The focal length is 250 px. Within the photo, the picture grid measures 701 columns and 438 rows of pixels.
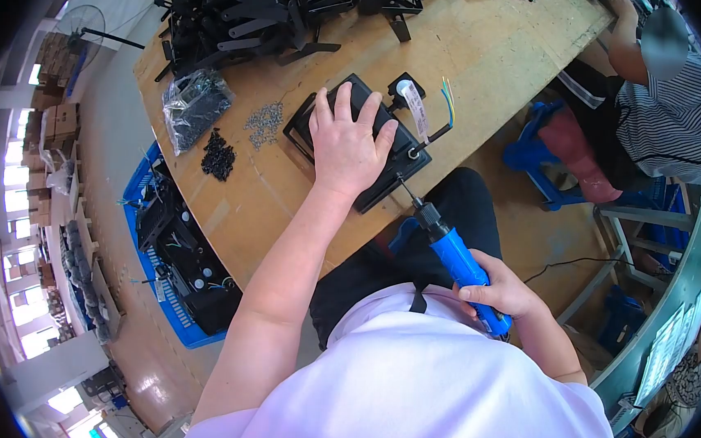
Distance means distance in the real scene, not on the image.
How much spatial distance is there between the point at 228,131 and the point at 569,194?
1.262m

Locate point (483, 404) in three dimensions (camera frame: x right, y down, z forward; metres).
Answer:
(0.117, 0.165, 0.156)

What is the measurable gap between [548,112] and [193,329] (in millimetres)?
1547

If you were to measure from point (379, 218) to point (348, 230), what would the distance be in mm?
50

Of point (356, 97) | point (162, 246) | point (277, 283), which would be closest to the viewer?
point (277, 283)

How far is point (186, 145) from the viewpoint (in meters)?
0.426

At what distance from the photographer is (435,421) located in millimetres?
149

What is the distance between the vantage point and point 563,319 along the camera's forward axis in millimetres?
803

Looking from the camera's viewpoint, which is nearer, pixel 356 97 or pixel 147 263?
pixel 356 97

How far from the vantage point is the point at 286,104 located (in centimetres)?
38.7

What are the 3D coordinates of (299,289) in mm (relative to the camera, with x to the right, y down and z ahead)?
(-62, 85, 297)

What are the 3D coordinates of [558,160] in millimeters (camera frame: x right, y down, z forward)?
(671, -194, 598)

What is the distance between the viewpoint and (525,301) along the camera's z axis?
0.864 ft

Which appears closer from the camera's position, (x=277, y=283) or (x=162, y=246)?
(x=277, y=283)

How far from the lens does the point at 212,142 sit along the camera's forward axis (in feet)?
1.398

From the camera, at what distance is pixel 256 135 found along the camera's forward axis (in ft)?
1.326

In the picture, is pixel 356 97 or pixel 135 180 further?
pixel 135 180

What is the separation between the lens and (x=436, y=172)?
347mm

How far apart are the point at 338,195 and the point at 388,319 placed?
0.175 meters

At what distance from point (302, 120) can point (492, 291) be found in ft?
1.184

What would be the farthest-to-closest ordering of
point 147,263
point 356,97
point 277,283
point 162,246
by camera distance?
point 147,263
point 162,246
point 356,97
point 277,283

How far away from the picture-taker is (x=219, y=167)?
1.397ft

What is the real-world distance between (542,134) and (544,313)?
64.1cm
